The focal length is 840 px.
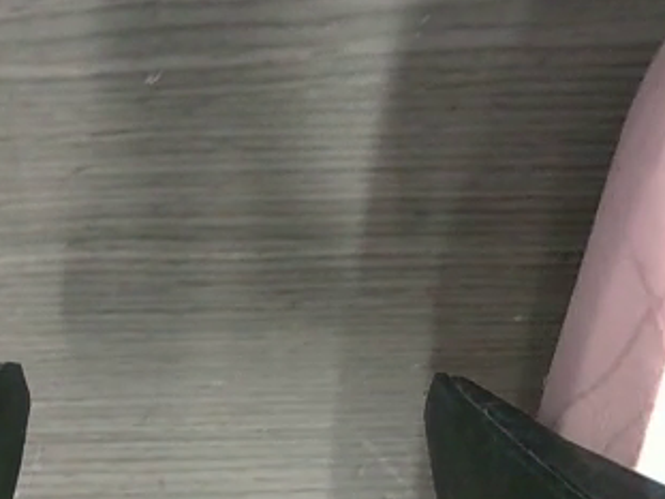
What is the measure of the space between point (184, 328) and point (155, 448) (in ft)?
0.097

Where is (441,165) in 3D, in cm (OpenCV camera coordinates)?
(2.0, -1.6, 16.5)

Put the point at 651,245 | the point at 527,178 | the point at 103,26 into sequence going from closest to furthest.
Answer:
the point at 651,245, the point at 103,26, the point at 527,178

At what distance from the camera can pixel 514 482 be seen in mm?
106

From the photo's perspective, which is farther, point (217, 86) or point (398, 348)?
point (398, 348)

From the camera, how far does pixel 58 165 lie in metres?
0.155

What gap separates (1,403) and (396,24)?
9.5 cm

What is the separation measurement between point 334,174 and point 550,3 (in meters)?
0.049

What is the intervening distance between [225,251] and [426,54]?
2.07 inches

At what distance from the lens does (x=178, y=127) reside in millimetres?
155

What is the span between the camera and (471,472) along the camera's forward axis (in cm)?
12.4

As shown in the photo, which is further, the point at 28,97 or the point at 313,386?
the point at 313,386

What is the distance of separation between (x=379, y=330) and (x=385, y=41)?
0.189 feet

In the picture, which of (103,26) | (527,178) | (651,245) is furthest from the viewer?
(527,178)

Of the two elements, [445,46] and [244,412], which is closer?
[445,46]

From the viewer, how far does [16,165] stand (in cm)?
15.3

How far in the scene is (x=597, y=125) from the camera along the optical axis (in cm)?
16.6

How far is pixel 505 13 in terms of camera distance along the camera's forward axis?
0.514 ft

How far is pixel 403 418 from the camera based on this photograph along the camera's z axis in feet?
0.601

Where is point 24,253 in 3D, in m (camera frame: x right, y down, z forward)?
(-0.061, 0.001, 0.160)

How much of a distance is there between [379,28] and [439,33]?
1.1cm

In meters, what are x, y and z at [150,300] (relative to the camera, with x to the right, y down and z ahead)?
(-0.037, 0.010, 0.166)

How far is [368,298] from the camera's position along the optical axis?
17.2 cm
